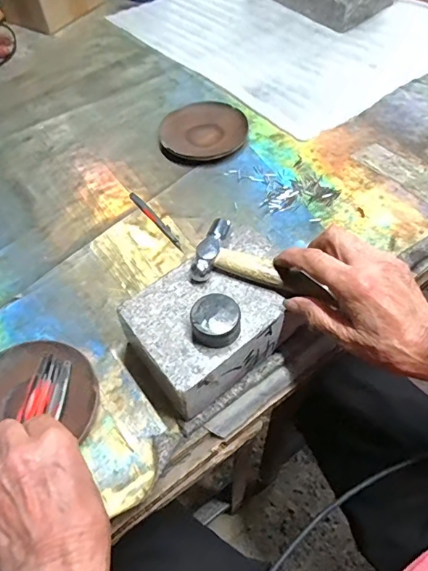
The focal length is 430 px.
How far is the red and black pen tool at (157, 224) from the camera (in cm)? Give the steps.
Opposite edges: (129, 194), (183, 250)
Real size parallel to the image plane ≈ 8.8 cm
Apparent size = √((183 - 129)² + (250 - 194)²) = 78 px
Depth = focal length × real size / apparent size = 430 × 8.8 / 78 = 48.5 cm
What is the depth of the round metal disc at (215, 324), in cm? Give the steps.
Opposite edges: (215, 293), (215, 348)
Real size parallel to the image plane ≈ 4.3 cm
Apparent size = 348 - 293 = 55 px
Depth = focal length × real size / apparent size = 430 × 4.3 / 55 = 33.6 cm
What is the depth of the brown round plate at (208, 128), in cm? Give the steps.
Opposite edges: (158, 132), (248, 132)
Real size parallel to the image plane ≈ 11.9 cm
Apparent size = 248 - 158 = 90 px
Depth = focal length × real size / apparent size = 430 × 11.9 / 90 = 56.9 cm
